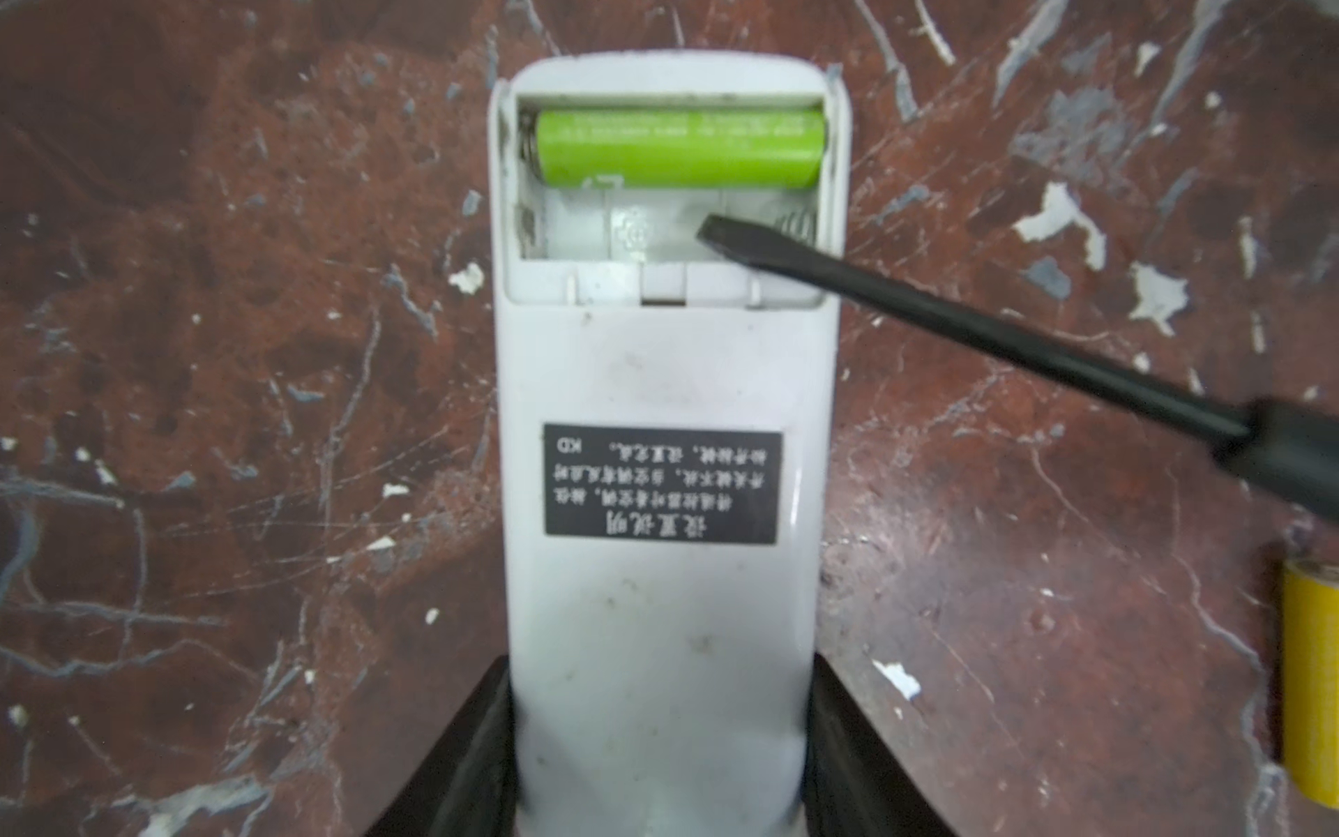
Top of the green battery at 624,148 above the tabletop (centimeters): 2
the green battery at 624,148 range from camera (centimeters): 7
